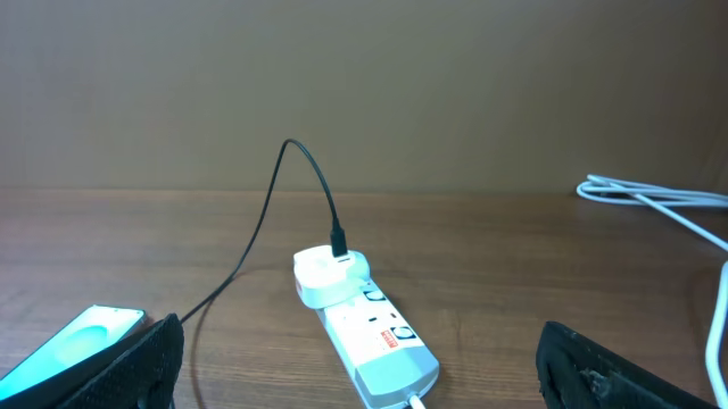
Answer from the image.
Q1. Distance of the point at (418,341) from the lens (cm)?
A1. 31.1 centimetres

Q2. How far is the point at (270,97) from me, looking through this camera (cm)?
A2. 59.2 centimetres

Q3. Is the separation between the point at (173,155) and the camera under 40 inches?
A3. Yep

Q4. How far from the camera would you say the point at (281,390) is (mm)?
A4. 292 millimetres

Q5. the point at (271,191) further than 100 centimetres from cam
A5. Nope

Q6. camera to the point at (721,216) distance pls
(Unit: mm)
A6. 538 millimetres

